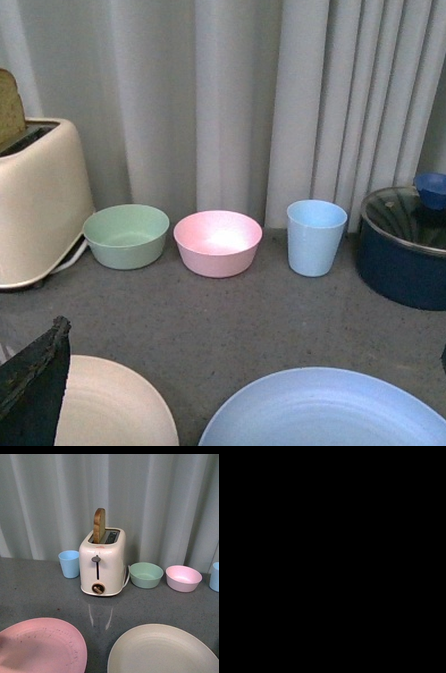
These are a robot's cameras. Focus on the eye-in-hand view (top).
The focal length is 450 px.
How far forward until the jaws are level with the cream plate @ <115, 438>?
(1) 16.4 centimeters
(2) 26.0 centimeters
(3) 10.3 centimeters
1
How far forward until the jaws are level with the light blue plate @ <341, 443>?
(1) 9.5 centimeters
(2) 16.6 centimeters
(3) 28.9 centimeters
2
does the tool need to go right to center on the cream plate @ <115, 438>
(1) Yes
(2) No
2
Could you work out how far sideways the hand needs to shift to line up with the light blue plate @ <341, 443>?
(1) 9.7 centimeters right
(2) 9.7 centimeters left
1
